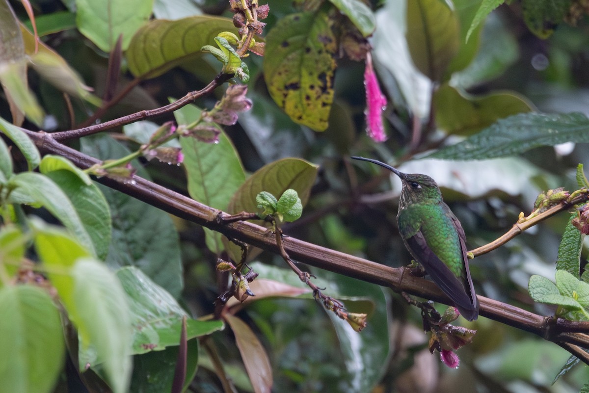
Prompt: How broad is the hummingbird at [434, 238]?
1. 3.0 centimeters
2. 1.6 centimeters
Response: 1. 3.0 centimeters

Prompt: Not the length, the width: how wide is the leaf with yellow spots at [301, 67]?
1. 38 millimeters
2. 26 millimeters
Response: 1. 38 millimeters

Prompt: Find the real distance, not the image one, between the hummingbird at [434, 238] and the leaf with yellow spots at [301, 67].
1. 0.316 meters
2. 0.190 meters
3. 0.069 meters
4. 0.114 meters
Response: 4. 0.114 meters

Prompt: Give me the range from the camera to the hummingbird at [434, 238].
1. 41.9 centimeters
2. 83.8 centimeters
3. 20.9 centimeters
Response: 1. 41.9 centimeters

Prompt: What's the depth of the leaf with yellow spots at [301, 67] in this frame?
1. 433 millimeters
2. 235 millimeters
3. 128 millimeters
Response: 1. 433 millimeters

